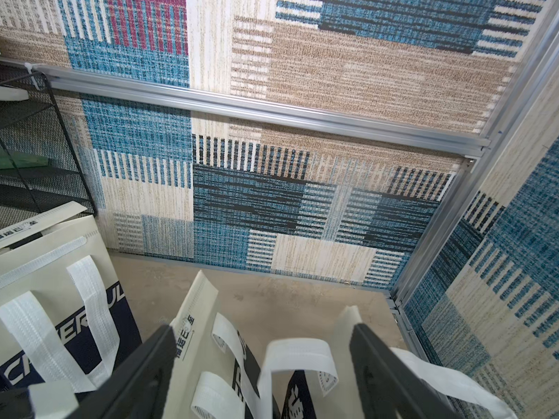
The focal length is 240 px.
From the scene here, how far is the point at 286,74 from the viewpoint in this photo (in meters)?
0.415

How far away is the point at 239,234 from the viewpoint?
1.956 ft

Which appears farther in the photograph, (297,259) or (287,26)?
(297,259)

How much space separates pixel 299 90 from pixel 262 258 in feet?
1.291

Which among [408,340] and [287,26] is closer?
[287,26]

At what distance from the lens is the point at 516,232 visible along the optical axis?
0.419 m

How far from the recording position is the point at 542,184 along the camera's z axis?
0.392 metres

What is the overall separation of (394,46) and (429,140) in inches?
6.50

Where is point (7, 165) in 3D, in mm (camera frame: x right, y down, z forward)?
(-479, -72, 377)

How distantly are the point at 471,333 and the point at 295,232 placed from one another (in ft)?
1.259

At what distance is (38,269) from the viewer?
0.220 metres

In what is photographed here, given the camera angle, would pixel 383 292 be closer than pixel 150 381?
No

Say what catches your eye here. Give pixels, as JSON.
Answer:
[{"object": "white handles", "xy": [297, 355]}]

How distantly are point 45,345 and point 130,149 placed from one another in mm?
374

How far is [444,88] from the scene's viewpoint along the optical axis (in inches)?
17.04

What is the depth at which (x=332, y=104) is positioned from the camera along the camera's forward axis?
1.454 feet

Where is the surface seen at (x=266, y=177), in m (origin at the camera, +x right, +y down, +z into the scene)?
(-0.031, -0.067, 0.521)

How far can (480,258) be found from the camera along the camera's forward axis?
1.565ft
